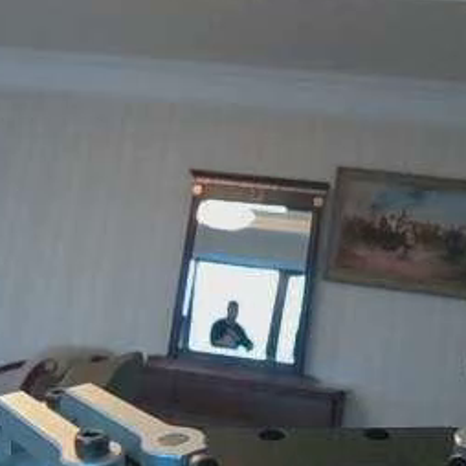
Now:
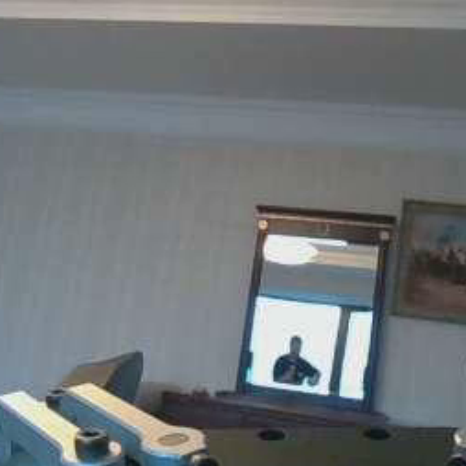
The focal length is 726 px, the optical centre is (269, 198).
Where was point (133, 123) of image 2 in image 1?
[65, 84]
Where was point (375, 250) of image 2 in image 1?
[308, 216]
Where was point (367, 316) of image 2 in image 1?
[299, 280]
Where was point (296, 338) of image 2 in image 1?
[233, 303]
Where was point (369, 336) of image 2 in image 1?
[301, 300]
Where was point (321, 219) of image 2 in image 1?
[256, 184]
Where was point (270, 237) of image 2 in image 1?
[205, 202]
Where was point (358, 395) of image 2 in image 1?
[291, 359]
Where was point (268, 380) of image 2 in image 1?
[205, 345]
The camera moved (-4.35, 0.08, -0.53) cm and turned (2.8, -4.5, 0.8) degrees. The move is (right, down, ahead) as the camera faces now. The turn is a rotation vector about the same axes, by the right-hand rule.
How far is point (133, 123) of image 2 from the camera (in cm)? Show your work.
In image 1: (65, 84)
Lens distortion: small
Corrected for the turn = (65, 84) rotated by (-2.8, 4.5, -0.8) degrees = (125, 124)
Parallax in x = 125 − 133 = -8 px, too small to triangulate
Depth by eye ≈ 429.6 cm
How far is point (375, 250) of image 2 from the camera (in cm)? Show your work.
In image 1: (308, 216)
Lens distortion: small
Corrected for the turn = (308, 216) rotated by (-2.8, 4.5, -0.8) degrees = (366, 251)
Parallax in x = 366 − 375 = -9 px, too small to triangulate
Depth by eye ≈ 377.7 cm
